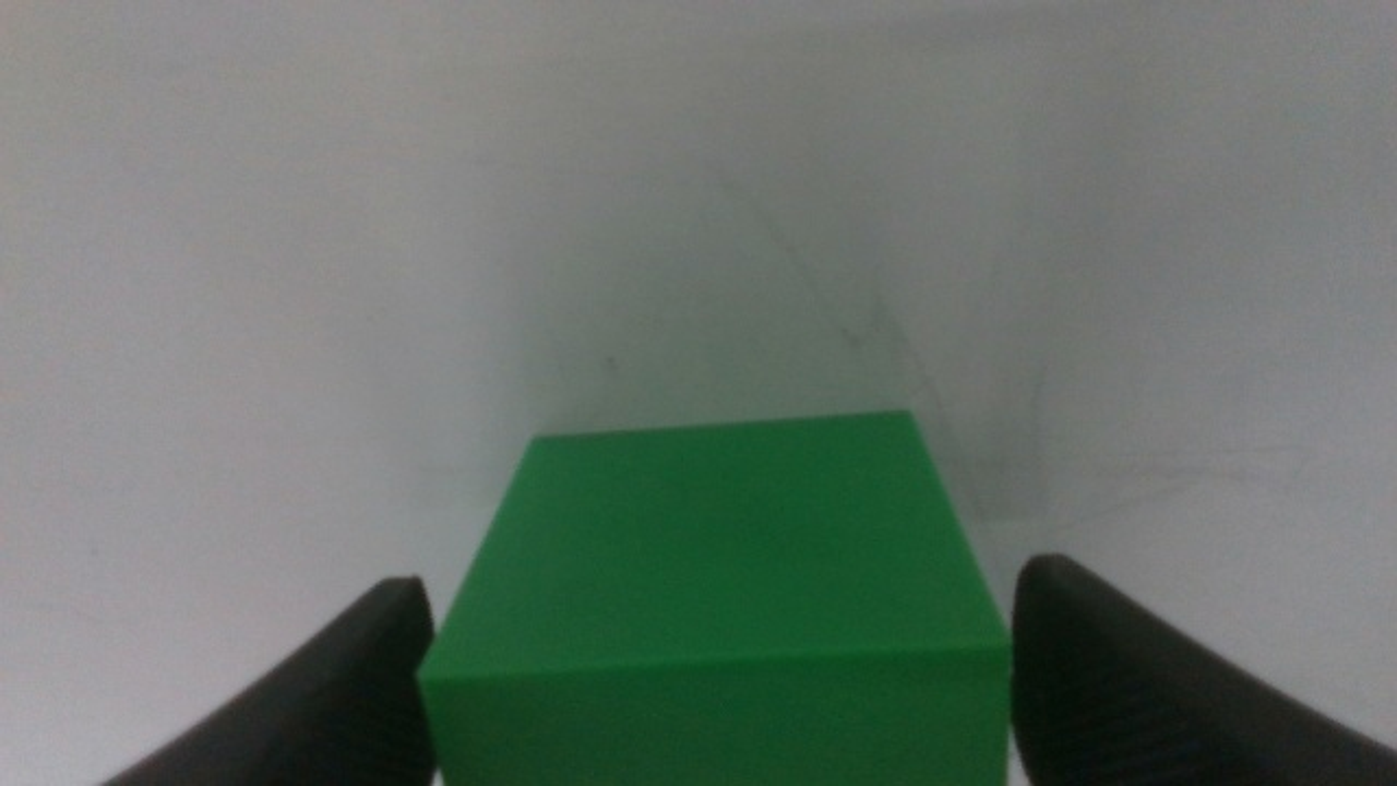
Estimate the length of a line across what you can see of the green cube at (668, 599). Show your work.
Actual size ≈ 5.4 cm
Endpoints: (455, 599), (992, 599)
Apparent size = 992 - 455 = 537 px
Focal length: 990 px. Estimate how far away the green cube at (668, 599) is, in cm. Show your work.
Distance from the camera = focal length · actual size / apparent size = 990 · 5.4 / 537 = 10.0 cm
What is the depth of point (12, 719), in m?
0.154
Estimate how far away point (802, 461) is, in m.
0.125
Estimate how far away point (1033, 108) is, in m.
0.118
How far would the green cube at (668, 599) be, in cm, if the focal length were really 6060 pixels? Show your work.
Distance from the camera = focal length · actual size / apparent size = 6060 · 5.4 / 537 = 60.9 cm
